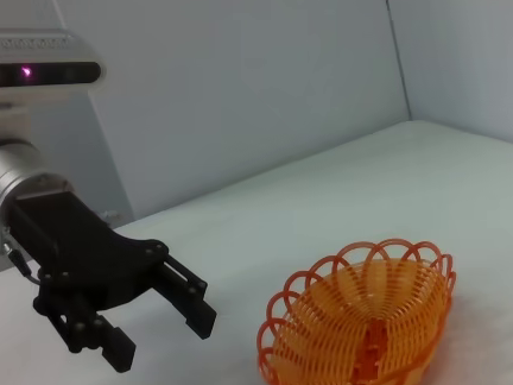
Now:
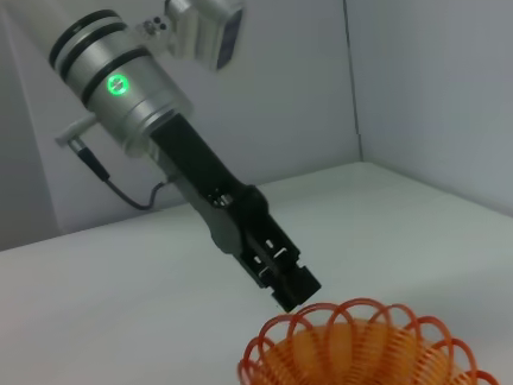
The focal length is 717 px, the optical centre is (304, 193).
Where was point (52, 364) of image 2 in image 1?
[150, 337]
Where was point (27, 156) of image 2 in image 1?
[93, 154]
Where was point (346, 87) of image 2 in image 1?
[387, 49]
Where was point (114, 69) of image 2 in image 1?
moved
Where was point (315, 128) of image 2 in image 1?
[362, 94]
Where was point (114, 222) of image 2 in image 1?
[183, 206]
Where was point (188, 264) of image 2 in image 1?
[258, 236]
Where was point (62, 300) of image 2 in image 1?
hidden
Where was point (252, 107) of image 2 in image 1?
[299, 81]
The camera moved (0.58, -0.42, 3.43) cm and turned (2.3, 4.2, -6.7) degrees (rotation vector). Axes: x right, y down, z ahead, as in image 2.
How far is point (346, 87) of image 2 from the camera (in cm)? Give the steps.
In image 1: (387, 49)
Lens distortion: small
Without the rotation = (387, 49) rotated by (-2.3, -4.2, 6.7) degrees = (348, 87)
Parallax in x = 348 - 346 = 2 px, too small to triangulate
Estimated depth ~ 94.9 cm
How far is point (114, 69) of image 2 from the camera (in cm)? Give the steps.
In image 1: it moved, so can't triangulate
Estimated depth ~ 39.3 cm
